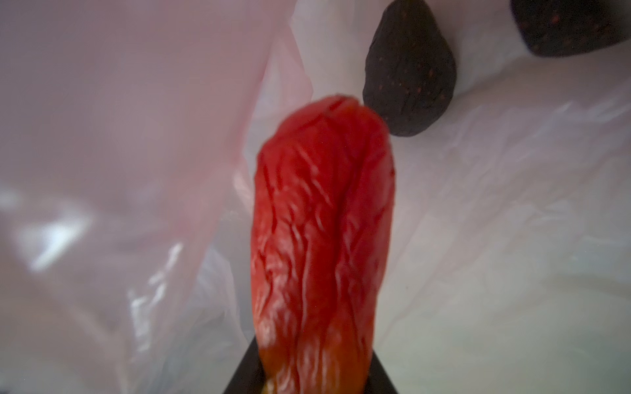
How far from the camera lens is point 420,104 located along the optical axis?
5.63 inches

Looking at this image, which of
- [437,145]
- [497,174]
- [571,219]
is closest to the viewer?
[571,219]

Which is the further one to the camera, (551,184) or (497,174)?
(497,174)

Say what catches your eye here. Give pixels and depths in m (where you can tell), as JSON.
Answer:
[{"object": "bag", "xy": [511, 238], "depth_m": 0.152}, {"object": "wrinkled red fruit", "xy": [324, 222]}]

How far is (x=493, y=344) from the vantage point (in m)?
0.18

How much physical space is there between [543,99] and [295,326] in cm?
17.1

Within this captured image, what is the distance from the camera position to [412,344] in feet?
0.86

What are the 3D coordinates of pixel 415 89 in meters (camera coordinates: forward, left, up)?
(0.139, -0.067, 0.071)

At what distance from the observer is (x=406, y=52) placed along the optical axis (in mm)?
138

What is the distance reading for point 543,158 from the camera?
129mm

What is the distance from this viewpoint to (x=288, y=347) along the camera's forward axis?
0.06m

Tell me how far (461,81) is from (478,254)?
12.1cm

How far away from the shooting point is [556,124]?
121 mm

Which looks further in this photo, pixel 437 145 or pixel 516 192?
pixel 437 145

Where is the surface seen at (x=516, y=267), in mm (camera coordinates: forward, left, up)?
(154, -145, -38)

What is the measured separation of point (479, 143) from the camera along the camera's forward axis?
15.3 cm

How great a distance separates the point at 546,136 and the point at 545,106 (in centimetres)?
1.5

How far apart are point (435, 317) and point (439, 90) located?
0.20 meters
